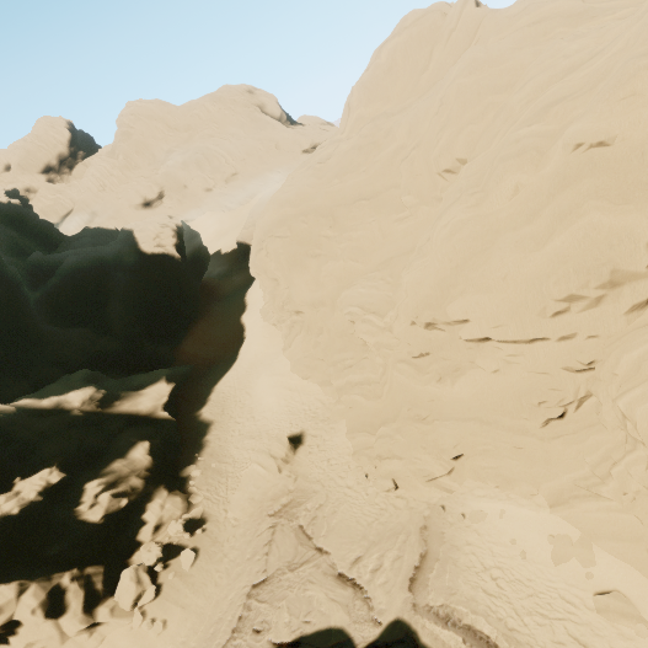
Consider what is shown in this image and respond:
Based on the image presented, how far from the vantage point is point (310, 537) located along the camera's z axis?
16.6m

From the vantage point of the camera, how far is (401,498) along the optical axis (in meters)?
16.4

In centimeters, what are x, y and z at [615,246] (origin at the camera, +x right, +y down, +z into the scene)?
(688, -181, 965)

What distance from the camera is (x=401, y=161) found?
19837mm

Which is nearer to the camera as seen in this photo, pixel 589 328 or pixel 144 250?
pixel 589 328

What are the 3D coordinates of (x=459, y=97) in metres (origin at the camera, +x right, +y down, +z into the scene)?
(5.36, -8.96, 16.38)

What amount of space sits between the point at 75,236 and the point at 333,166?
44241mm

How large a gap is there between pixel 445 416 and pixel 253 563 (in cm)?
1058

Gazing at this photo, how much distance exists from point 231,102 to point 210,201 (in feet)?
64.3

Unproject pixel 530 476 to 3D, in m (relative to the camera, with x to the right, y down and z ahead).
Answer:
(7.08, 5.26, 13.47)

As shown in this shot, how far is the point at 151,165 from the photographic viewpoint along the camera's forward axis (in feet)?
264

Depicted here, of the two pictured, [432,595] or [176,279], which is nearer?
[432,595]

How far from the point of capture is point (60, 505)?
18.3 metres

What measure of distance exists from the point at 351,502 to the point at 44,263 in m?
42.1

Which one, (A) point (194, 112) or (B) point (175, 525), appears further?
(A) point (194, 112)

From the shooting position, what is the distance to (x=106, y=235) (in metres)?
53.3

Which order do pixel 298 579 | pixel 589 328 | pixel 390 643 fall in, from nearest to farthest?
1. pixel 589 328
2. pixel 390 643
3. pixel 298 579

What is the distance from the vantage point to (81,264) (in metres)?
40.3

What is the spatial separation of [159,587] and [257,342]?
20.1 metres

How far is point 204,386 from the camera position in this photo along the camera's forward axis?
33226 mm

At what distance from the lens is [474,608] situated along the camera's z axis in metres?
12.1

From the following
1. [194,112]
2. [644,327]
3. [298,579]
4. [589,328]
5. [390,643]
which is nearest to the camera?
[644,327]

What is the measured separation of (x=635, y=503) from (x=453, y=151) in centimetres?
1376
